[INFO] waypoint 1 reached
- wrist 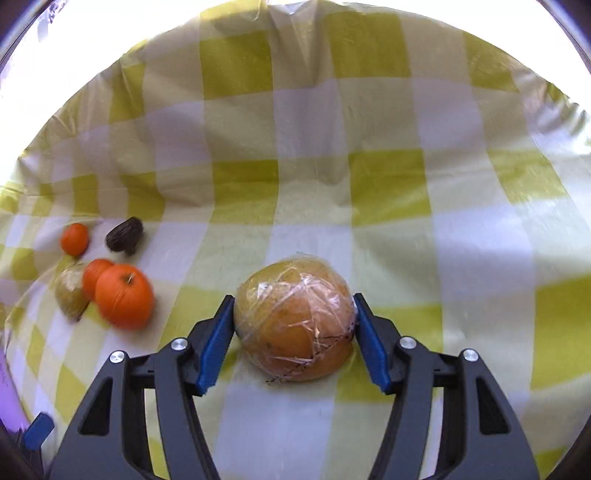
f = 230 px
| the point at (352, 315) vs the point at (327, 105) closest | the point at (352, 315) |
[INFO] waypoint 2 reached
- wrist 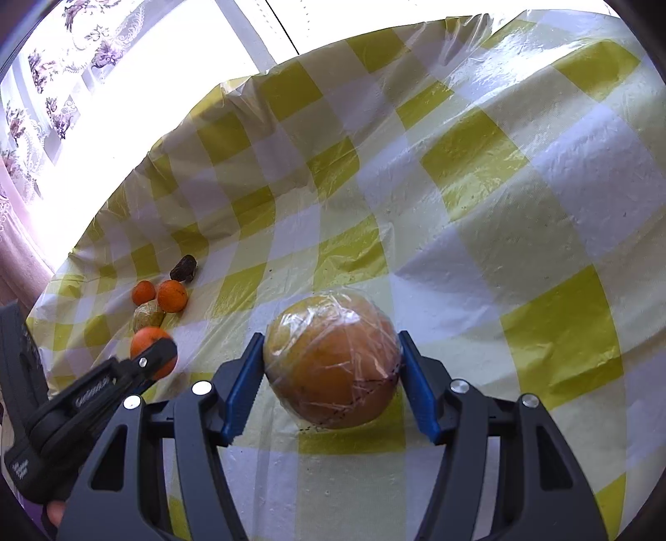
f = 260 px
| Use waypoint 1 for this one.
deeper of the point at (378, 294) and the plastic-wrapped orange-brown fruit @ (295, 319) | the point at (378, 294) |
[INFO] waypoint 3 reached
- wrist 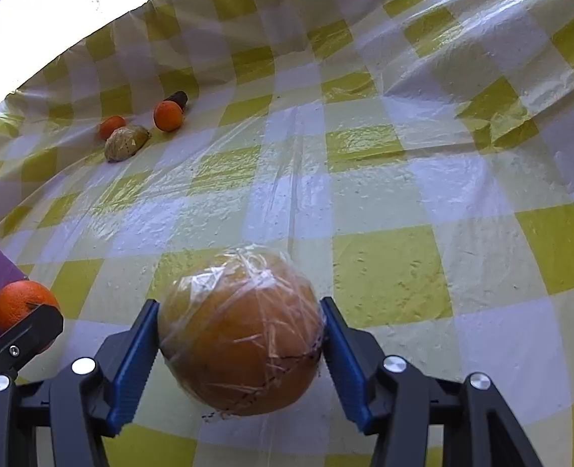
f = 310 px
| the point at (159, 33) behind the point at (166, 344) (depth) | 262 mm |
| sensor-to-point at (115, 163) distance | 329 mm |
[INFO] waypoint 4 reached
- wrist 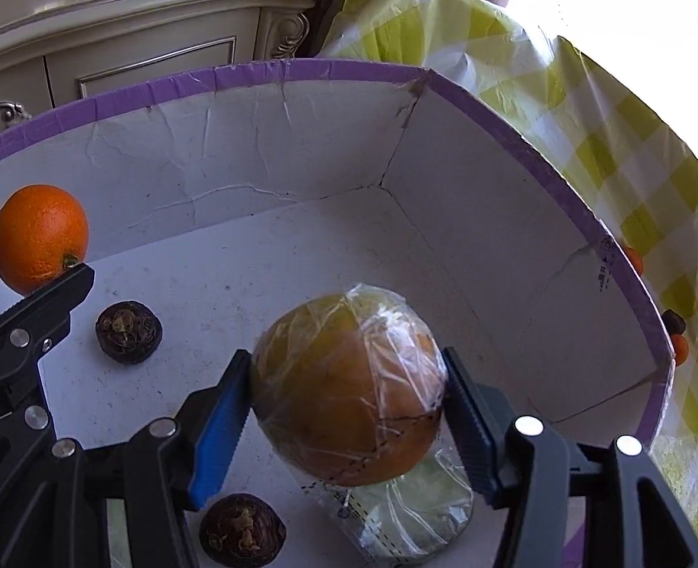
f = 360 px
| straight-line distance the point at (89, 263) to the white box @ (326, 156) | 186 mm |
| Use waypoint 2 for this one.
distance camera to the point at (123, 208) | 297 mm |
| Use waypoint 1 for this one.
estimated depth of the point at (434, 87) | 109 mm |
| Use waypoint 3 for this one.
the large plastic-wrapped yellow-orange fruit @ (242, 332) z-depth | 87 mm |
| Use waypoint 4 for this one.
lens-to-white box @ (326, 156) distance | 248 mm |
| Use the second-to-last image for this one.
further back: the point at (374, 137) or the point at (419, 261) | the point at (374, 137) |
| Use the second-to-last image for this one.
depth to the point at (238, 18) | 355 mm |
